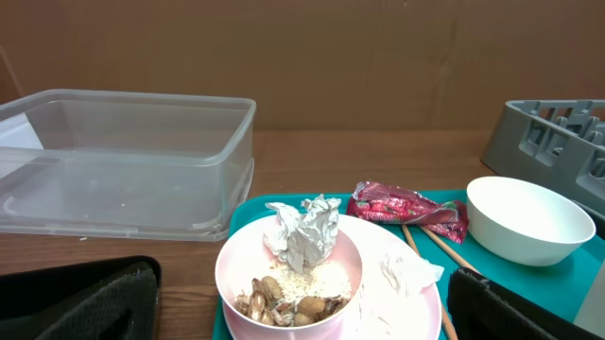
Looking down the gripper's axis, the fingertips are behind the beige crumbly food scraps @ column 288, row 302 by 10 centimetres.
Along the camera's viewing axis, the crumpled silvery-white foil @ column 304, row 231 is 25 centimetres out.
I need to move sideways to line up with the beige crumbly food scraps @ column 288, row 302, and the move is 1 centimetre to the left.
